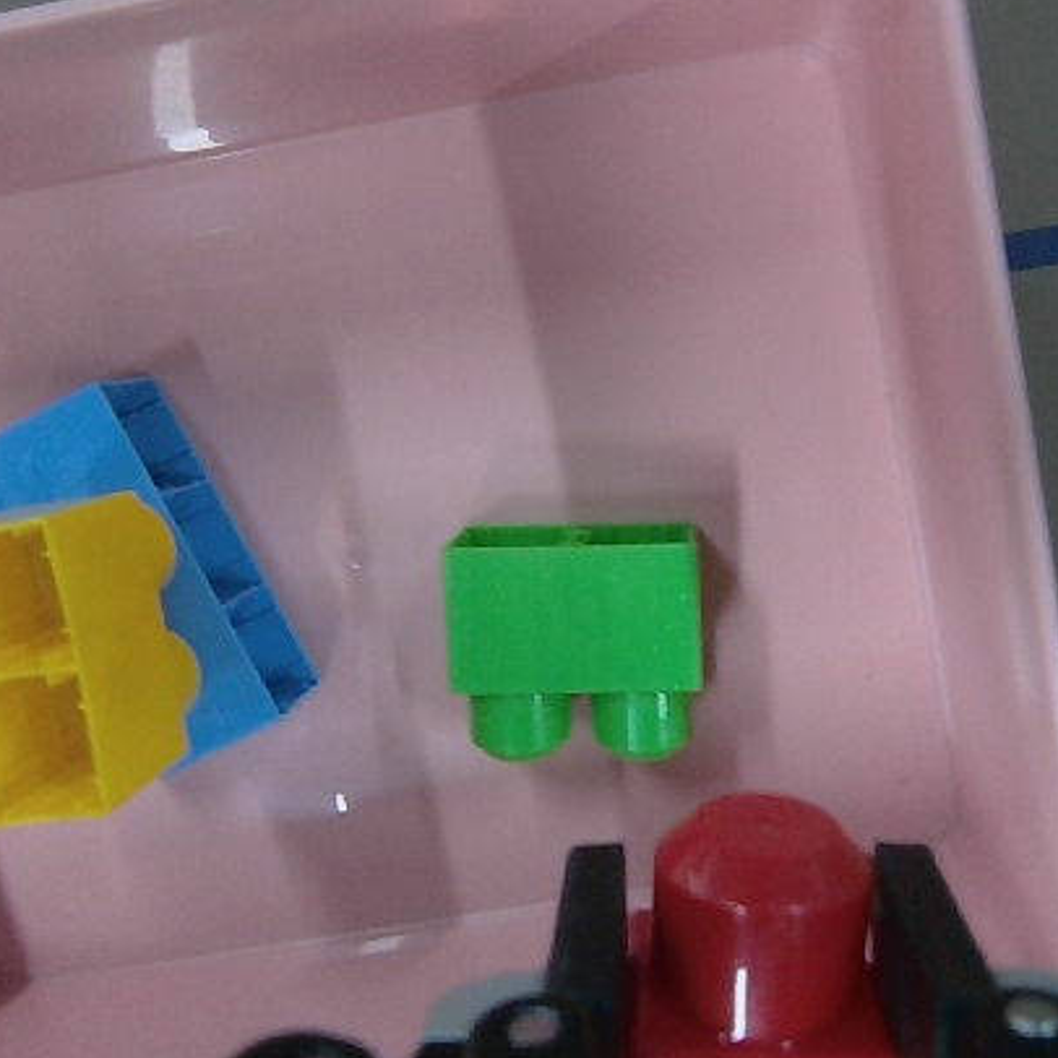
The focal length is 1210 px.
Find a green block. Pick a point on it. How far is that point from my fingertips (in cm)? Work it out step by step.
Where the fingertips would meet: at (748, 915), depth ≈ 16.0 cm
Green block: at (564, 611), depth ≈ 29.9 cm
Forward = object depth - fingertip depth = 29.9 - 16.0 = 13.9 cm
Right of the fingertips ≈ -3.5 cm
Down from the fingertips ≈ -2.5 cm
Distance = sqrt(forward^2 + right^2 + down^2) = sqrt(13.9^2 + (-3.5)^2 + (-2.5)^2) = 14.6 cm
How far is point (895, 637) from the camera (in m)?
0.331
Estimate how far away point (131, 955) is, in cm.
35.1
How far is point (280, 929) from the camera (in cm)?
34.8
